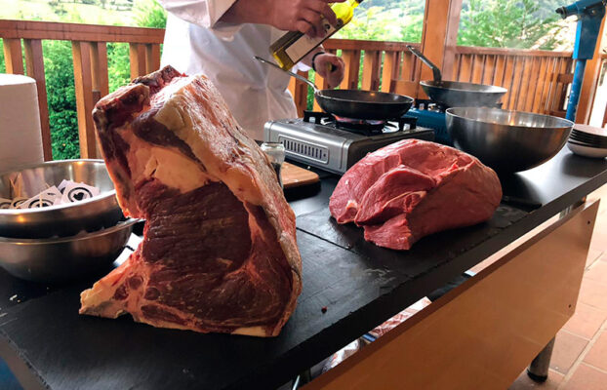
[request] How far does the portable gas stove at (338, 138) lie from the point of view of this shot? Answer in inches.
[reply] 66.8 in.
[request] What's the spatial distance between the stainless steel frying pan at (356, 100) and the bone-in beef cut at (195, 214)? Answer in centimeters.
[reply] 78.5 cm.
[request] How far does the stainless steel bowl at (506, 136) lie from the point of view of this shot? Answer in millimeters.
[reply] 1628 mm.
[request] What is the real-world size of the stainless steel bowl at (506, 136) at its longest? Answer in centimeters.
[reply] 28.5 cm.
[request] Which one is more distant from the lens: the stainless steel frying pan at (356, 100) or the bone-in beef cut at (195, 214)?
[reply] The stainless steel frying pan.
